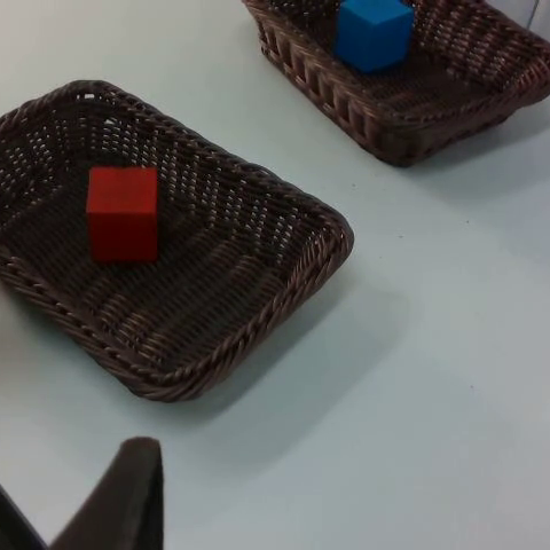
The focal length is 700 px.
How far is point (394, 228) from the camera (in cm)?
55.5
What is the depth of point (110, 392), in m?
0.453
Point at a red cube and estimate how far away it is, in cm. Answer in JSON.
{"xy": [123, 194], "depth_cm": 49.1}
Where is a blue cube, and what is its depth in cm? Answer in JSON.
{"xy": [375, 28], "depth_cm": 63.2}
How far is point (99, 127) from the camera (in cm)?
59.1
